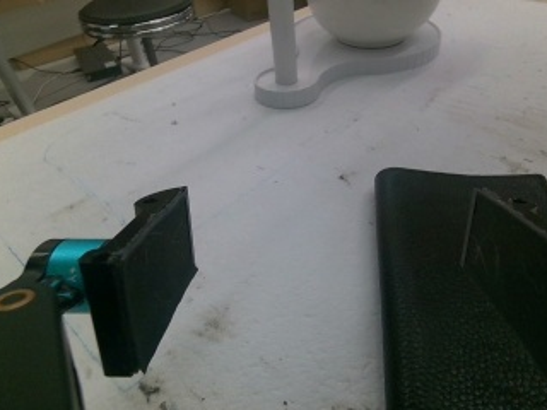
### Estimate how far from the lens the white bowl at (x=373, y=19) is. Report lengths in centimetres. Tell me briefly.
33.8 cm or so.

### How far is the surface at (x=448, y=82) from me, looking through this camera? Report lengths in centimetres. Tell me briefly.
Around 33.6 cm.

### Along the viewing direction, how far away is the surface at (x=240, y=91)? Report lengths in centimetres. Tell me briefly.
About 35.3 cm from the camera.

### Depth-wise, which is further back, the surface at (x=247, y=151) or the surface at (x=82, y=58)? Tell me briefly.
That would be the surface at (x=82, y=58).

### In this image, is the surface at (x=228, y=17) over 430 cm away from the camera?
no

### Give me the range from the camera to the surface at (x=407, y=62). Report lengths in centimetres. Tell me briefly.
Roughly 35.7 cm.

### What depth would a depth sensor at the camera report for the surface at (x=250, y=74)? Report lengths in centimetres. Tell me briefly.
That's 38.0 cm.

### The white bowl at (x=373, y=19) and the surface at (x=228, y=17): distance? Report lengths in centimetres. Tell me briefly.
Around 253.8 cm, point to point.

